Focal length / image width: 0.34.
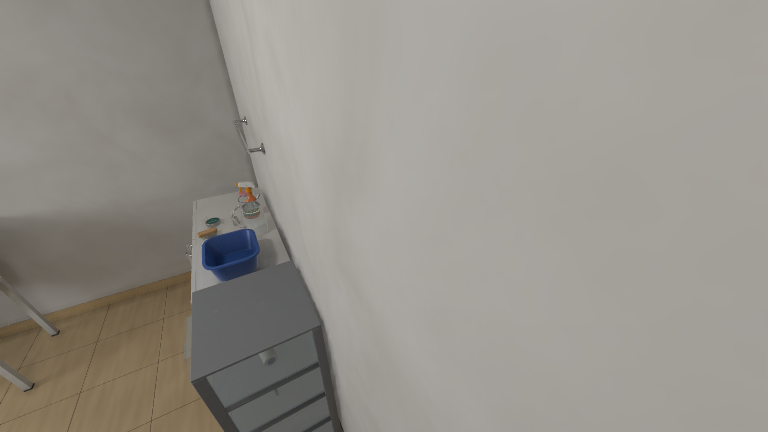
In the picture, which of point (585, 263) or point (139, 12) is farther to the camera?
point (139, 12)

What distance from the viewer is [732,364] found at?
0.309 feet

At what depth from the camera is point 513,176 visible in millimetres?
149

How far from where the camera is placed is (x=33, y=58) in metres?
1.448

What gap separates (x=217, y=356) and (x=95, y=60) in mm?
1817

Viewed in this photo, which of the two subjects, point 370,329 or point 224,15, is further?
point 224,15

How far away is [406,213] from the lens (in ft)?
0.858

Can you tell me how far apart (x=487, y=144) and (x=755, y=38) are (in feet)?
0.308

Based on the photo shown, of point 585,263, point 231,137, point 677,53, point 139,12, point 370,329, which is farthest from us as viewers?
point 231,137

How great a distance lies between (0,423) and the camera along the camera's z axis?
58.50 inches

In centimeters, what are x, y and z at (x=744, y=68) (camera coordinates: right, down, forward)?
(9.8, -4.0, 7.6)

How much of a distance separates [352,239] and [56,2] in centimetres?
215.9

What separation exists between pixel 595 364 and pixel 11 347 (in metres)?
3.181

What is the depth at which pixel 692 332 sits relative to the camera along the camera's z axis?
0.332 ft

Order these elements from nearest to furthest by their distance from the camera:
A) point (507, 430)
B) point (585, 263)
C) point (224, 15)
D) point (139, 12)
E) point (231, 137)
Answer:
1. point (585, 263)
2. point (507, 430)
3. point (224, 15)
4. point (139, 12)
5. point (231, 137)

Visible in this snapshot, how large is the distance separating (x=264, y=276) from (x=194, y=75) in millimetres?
1484

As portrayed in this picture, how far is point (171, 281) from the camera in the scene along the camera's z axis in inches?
90.86

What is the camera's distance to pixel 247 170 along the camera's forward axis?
7.253ft

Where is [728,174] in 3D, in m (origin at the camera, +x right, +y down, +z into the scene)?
(0.103, -0.012, 0.084)

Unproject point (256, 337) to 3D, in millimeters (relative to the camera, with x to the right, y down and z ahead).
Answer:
(-419, 399, 926)

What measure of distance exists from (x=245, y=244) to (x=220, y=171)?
990 mm

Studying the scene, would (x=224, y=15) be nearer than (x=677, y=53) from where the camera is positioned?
No

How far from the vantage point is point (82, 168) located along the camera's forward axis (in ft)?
5.683
